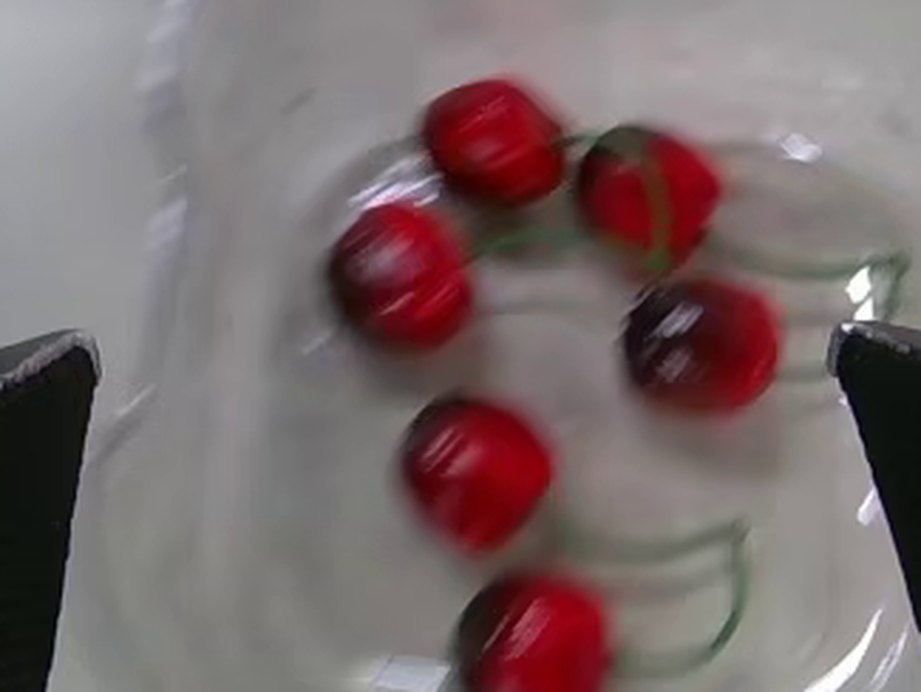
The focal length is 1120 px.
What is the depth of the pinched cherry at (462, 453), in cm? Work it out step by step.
Actual size ≈ 2.9 cm
Edge pixels: (420, 412), (527, 518)
Size in pixels = sqrt((527 - 420)^2 + (518 - 412)^2) = 151 px
Depth = focal length * actual size / size in pixels = 1120 * 2.9 / 151 = 21.5 cm
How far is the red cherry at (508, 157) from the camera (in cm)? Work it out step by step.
Actual size ≈ 3.0 cm
Edge pixels: (445, 94), (545, 194)
Size in pixels = sqrt((545 - 445)^2 + (194 - 94)^2) = 141 px
Depth = focal length * actual size / size in pixels = 1120 * 3.0 / 141 = 23.8 cm
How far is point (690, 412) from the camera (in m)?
0.221
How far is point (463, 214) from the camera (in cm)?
25.1
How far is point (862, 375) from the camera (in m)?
0.095
